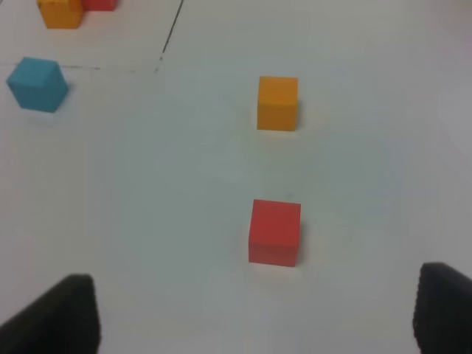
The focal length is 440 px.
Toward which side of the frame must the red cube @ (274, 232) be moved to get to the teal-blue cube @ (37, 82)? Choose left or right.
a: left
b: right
a
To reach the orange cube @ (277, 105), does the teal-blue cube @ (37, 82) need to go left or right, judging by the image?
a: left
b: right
b
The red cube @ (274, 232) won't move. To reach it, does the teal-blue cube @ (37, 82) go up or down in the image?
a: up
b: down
b
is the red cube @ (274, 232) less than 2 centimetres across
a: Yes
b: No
b
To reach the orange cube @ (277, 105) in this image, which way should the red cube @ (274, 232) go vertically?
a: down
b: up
b
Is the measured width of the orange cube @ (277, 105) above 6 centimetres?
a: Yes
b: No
b
